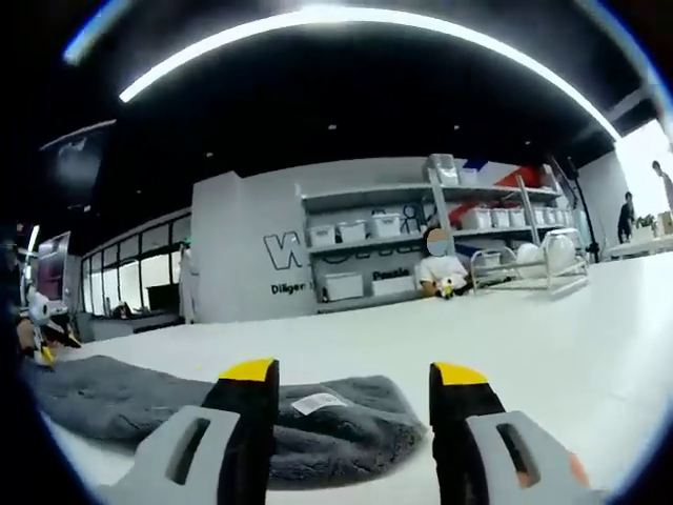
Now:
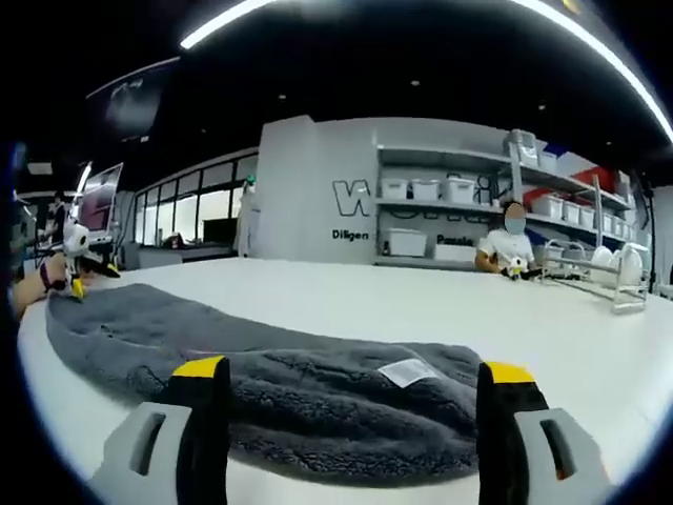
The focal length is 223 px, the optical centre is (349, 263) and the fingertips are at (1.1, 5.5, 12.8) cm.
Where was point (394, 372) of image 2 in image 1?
[303, 405]
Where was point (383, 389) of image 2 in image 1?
[294, 418]
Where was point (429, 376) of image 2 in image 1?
[330, 404]
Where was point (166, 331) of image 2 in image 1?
[131, 395]
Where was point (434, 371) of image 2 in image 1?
[341, 400]
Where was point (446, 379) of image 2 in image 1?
[351, 404]
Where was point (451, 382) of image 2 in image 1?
[354, 406]
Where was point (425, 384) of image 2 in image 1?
[323, 411]
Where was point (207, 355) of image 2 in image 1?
[170, 408]
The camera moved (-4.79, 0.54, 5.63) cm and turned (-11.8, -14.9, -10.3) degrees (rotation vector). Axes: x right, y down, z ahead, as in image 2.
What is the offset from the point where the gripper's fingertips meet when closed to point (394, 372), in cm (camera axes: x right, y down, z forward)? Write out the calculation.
Match in image 1: (303, 405)
Lens distortion: too large to triangulate
Depth by eye: about 15.2 cm
Right of the camera: about 3.4 cm
Down from the camera: about 8.3 cm
From the fingertips = (right, down, depth) - fingertips = (3.4, 8.3, 15.2) - (1.1, 5.5, 12.8) = (2.3, 2.8, 2.4) cm
If I closed now, would that point be between the fingertips? no
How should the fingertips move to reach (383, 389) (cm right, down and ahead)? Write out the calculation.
Match in image 1: (294, 418)
Lens distortion: too large to triangulate
Depth by eye: about 13.9 cm
Right of the camera: about 2.4 cm
Down from the camera: about 9.0 cm
From the fingertips = (right, down, depth) - fingertips = (2.4, 9.0, 13.9) - (1.1, 5.5, 12.8) = (1.3, 3.5, 1.1) cm
If I closed now, would that point be between the fingertips? no
